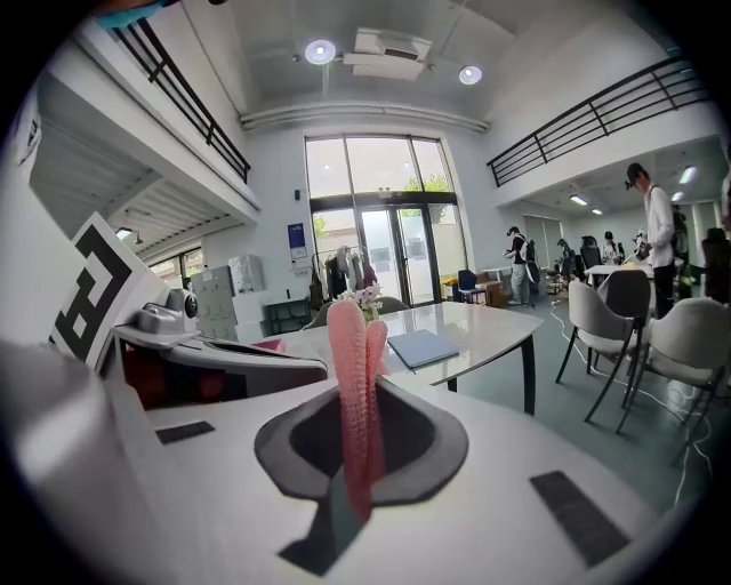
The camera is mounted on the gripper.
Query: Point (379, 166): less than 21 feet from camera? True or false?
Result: True.
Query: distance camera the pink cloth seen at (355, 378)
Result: Roughly 0.3 feet.
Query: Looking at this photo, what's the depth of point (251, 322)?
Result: It's roughly 8.4 feet from the lens.
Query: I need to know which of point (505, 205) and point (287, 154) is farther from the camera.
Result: That would be point (505, 205).
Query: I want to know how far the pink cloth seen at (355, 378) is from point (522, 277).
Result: Looks like 13.6 feet.
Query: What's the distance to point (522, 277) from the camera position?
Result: I'd estimate 9.2 feet.
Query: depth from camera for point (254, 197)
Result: It's about 8.7 feet away.
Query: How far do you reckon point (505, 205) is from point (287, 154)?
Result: roughly 17.6 feet
